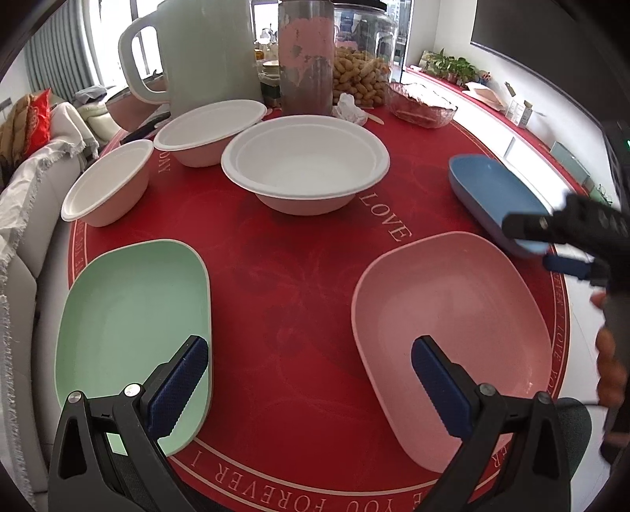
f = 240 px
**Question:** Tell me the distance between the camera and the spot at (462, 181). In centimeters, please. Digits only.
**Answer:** 21.8

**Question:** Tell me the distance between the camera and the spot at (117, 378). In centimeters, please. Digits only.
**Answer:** 11.5

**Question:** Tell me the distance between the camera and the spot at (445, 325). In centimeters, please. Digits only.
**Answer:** 14.0

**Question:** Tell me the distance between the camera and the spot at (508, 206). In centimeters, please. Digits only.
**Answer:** 20.9

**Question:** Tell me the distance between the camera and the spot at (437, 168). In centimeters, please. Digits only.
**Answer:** 23.9

